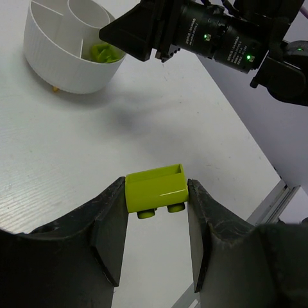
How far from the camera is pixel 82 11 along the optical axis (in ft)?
1.29

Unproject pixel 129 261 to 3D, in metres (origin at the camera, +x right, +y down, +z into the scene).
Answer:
(-0.035, 0.154, 0.358)

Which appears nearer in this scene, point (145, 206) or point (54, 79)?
point (145, 206)

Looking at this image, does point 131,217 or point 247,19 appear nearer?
point 247,19

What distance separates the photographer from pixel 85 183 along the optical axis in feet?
1.23

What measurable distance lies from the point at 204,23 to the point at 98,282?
0.30 meters

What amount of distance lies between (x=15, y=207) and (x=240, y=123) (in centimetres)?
58.0

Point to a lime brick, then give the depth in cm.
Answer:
[155, 191], 12.7 cm

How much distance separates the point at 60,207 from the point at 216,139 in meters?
0.39

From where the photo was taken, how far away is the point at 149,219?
15.96 inches

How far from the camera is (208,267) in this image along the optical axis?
0.07 m

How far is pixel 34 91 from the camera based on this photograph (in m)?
0.40

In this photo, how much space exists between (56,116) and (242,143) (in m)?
0.46

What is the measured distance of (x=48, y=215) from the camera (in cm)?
33.0

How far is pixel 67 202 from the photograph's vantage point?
0.35 meters

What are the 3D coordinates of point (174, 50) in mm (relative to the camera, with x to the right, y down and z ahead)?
(29, -141, 345)

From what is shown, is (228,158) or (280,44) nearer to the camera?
(280,44)

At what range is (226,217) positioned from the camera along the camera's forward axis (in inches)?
3.35
